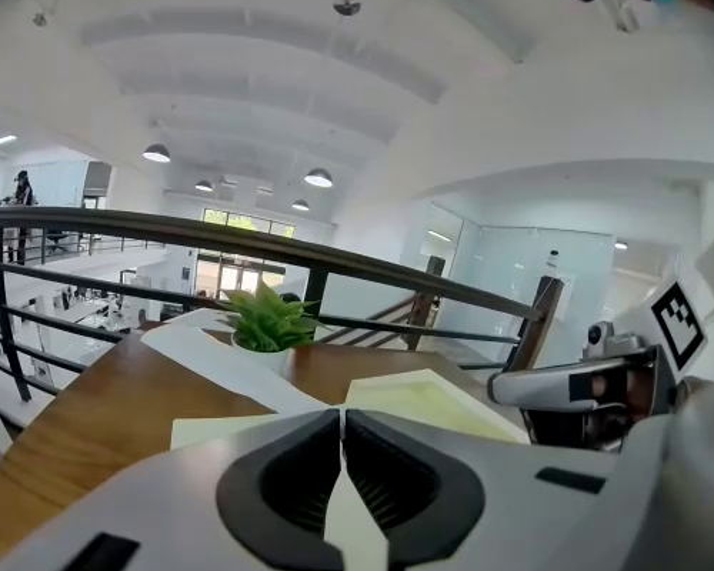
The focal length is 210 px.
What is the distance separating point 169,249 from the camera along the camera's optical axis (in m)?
4.43

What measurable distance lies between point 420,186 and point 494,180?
1158 millimetres

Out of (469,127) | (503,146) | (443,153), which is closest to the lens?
(503,146)

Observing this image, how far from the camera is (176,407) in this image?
0.758 feet

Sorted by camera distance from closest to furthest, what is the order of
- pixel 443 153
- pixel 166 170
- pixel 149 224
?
pixel 149 224 → pixel 443 153 → pixel 166 170

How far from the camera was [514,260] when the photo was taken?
3.27 metres

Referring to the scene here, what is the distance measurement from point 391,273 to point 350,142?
4342 mm

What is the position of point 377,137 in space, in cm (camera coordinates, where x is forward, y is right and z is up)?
(377.5, 42.8, 284.0)

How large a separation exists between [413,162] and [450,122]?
0.83 m

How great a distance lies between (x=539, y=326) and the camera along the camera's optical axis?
1249 mm

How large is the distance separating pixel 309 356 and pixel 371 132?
4.37 meters

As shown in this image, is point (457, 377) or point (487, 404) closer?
point (487, 404)

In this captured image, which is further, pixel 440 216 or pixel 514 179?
pixel 440 216

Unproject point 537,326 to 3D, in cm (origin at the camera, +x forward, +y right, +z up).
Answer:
(124.4, 124.5, -25.1)

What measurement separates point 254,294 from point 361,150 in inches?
190.51

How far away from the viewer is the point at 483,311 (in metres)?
3.39

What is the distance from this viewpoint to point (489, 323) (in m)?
3.24

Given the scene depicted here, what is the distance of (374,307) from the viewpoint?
2.44 m

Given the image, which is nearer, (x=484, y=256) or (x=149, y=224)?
(x=149, y=224)

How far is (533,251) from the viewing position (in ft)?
9.84

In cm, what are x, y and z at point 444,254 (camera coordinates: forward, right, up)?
(406.8, 169.7, 60.9)

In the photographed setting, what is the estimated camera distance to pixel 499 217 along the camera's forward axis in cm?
355.6

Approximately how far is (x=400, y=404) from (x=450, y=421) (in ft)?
0.36
